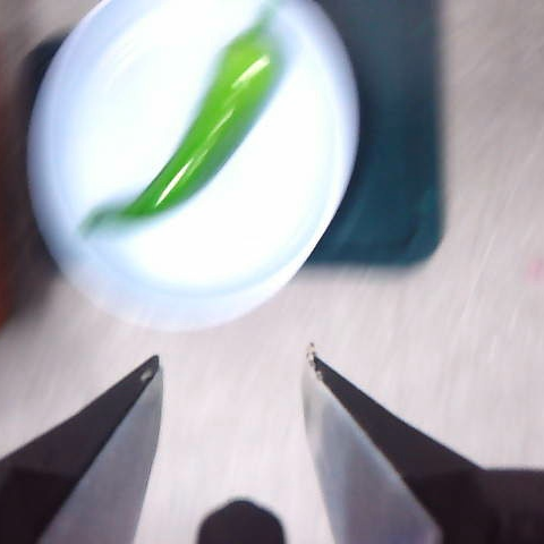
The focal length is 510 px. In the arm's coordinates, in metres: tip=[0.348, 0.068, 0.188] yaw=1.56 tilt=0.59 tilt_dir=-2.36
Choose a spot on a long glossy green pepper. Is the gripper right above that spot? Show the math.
Long glossy green pepper: at (248, 74)
Going straight down, the gripper lands at: (367, 334)
Offset right in the image ≈ -0.050 m
Offset up in the image ≈ 0.131 m
Image right, in the arm's axes = (cos(yaw), sin(yaw)) = (cos(1.56), sin(1.56)) = (0.011, 1.000)
Image up, in the arm's axes = (-sin(yaw), cos(yaw)) = (-1.000, 0.011)
Move = offset right × image right + offset up × image up = -0.050 × (0.011, 1.000) + 0.131 × (-1.000, 0.011) = (-0.132, -0.049) m
Target = tip + move = (0.348, 0.068) + (-0.132, -0.049) = (0.216, 0.019) m
Distance to move = √((-0.132)² + (-0.049)²) = 0.141 m
Lined up (within 0.02 m)? 0.141 ≥ 0.02, so no
